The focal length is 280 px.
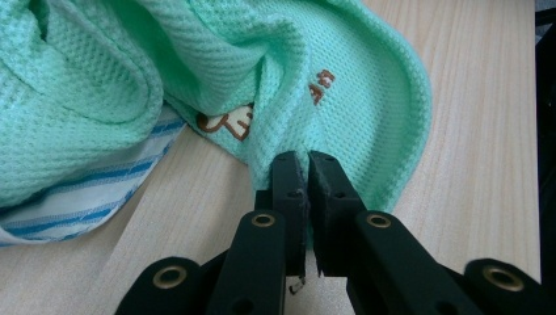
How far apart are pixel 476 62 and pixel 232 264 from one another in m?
0.169

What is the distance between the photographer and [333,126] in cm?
10.9

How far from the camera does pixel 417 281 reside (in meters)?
0.050

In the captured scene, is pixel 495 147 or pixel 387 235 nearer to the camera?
pixel 387 235

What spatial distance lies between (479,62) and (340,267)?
146 millimetres

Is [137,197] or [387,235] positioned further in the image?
[137,197]

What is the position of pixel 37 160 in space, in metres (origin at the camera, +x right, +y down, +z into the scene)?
(-0.076, 0.001, 0.089)

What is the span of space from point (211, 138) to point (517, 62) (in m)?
0.173

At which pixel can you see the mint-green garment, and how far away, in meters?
(197, 59), 0.093 meters

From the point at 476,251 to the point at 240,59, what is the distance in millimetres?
121

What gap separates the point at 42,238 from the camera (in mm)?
95

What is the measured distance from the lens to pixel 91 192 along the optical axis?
0.102 metres

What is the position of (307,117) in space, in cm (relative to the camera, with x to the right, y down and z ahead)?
(1.1, -1.4, 10.3)

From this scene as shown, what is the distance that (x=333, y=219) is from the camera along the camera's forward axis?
7.3 centimetres

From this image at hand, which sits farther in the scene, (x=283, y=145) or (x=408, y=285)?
(x=283, y=145)

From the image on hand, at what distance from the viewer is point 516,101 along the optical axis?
0.483 feet

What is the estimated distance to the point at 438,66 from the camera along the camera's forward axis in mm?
148

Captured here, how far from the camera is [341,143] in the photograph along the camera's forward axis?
4.23 inches

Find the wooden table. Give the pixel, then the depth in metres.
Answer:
(477,131), 0.137 metres
